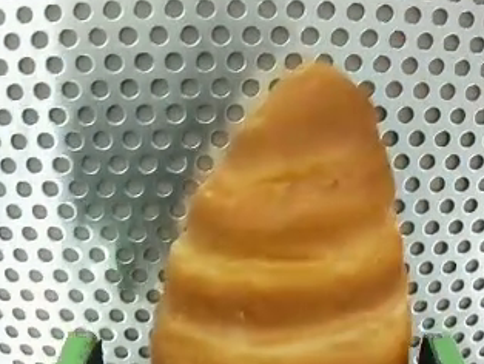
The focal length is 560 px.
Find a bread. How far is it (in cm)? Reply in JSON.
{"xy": [281, 324], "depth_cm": 12.2}
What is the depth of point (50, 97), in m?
0.143
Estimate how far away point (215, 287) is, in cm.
12.7
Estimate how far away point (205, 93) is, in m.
0.147
